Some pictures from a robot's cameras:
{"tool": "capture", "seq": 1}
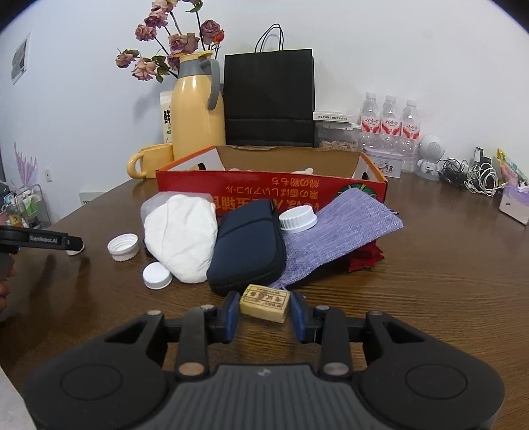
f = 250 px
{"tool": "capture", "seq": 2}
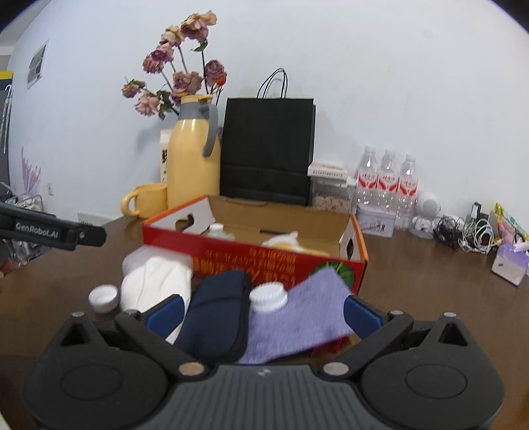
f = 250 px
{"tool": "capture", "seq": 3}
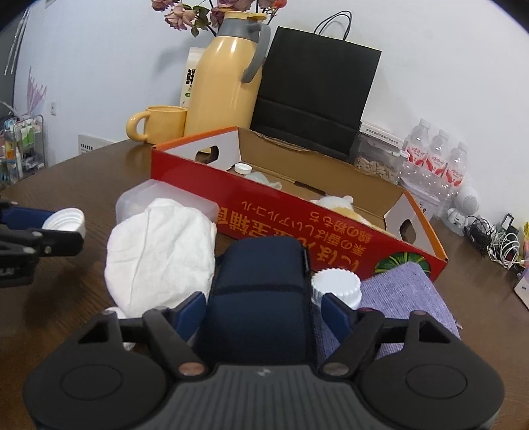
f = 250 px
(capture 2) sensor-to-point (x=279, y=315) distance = 23.4 centimeters.
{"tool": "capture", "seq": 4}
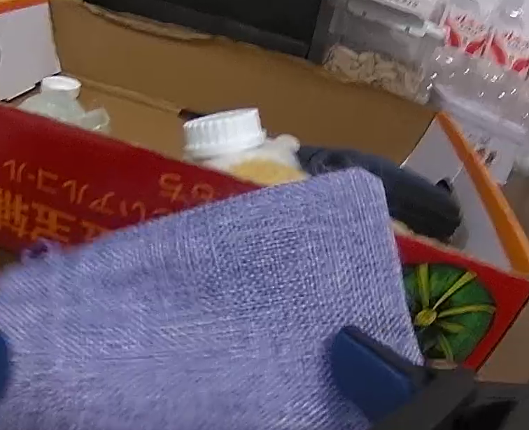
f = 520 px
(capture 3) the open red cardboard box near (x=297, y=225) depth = 22.0 centimeters.
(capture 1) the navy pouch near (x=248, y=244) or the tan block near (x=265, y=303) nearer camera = The tan block.
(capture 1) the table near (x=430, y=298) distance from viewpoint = 19.5 centimeters.
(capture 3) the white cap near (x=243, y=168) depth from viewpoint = 40.7 centimeters.
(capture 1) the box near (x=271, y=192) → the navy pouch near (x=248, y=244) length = 12.0 centimeters.
